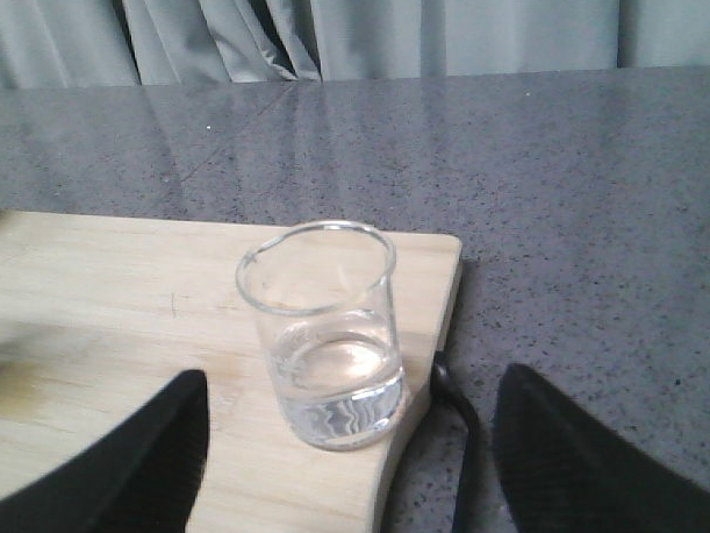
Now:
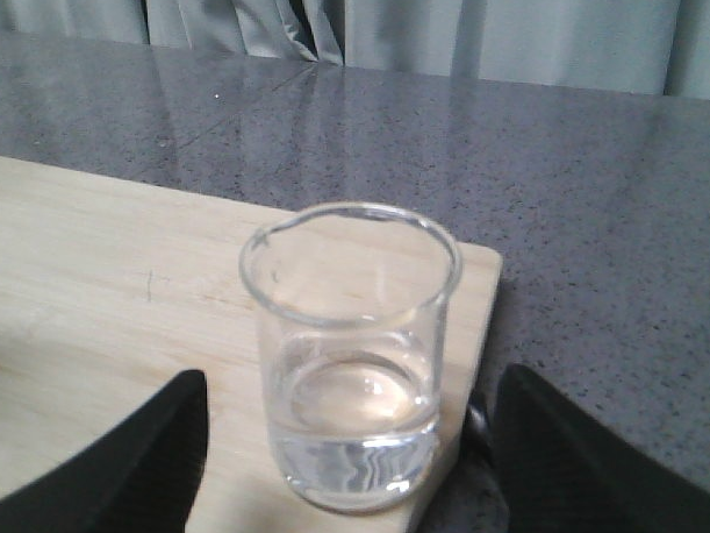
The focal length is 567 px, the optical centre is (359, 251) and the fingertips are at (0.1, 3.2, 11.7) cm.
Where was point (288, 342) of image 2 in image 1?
[284, 332]
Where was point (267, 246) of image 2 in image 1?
[256, 263]
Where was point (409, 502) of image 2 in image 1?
[388, 436]
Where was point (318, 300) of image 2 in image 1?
[299, 297]
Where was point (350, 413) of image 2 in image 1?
[337, 377]
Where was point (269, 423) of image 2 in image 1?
[276, 394]
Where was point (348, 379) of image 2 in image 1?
[334, 353]
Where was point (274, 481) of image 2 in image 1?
[286, 435]
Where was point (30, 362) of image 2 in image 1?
[88, 375]
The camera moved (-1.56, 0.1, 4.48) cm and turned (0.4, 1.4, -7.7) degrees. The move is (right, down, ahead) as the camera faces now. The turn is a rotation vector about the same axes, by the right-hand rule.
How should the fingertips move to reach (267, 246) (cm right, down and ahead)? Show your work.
In image 1: (256, 263)
Lens distortion: small
Corrected for the turn = (256, 263) rotated by (-0.4, -1.4, 7.7) degrees = (241, 252)
Disparity in x = 241 - 267 = -26 px
Pixels from centre = 241 - 359 = -118 px
Depth = (focal length * move right - pixels from centre * move ahead) / disparity = (567 * (-1.56) - (-118) * 4.48) / (-26) = (-884.52 - (-528.64)) / (-26) = -355.88 / (-26) = 13.7 cm
Right of the camera = (x - centre x) * depth / focal length = (267 - 359) * 13.7 / 567 = -2.2 cm
Down from the camera = (y - centre y) * depth / focal length = (246 - 251) * 13.7 / 567 = -0.1 cm
Offset = (right, down, depth) - fingertips = (-2.2, -0.1, 13.7) - (0.1, 3.2, 11.7) = (-2.3, -3.3, 2.0) cm
Is that point where the fingertips would close? no
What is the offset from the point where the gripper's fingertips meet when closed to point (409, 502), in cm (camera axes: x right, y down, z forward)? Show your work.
In image 1: (388, 436)
Lens distortion: small
Corrected for the turn = (388, 436) rotated by (-0.4, -1.4, 7.7) degrees = (349, 442)
Disparity in x = 349 - 409 = -60 px
Pixels from centre = 349 - 359 = -10 px
Depth = (focal length * move right - pixels from centre * move ahead) / disparity = (567 * (-1.56) - (-10) * 4.48) / (-60) = (-884.52 - (-44.8)) / (-60) = -839.72 / (-60) = 14.0 cm
Right of the camera = (x - centre x) * depth / focal length = (409 - 359) * 14.0 / 567 = 1.2 cm
Down from the camera = (y - centre y) * depth / focal length = (502 - 251) * 14.0 / 567 = 6.2 cm
Offset = (right, down, depth) - fingertips = (1.2, 6.2, 14.0) - (0.1, 3.2, 11.7) = (1.1, 3.0, 2.3) cm
Is that point where the fingertips would close? no
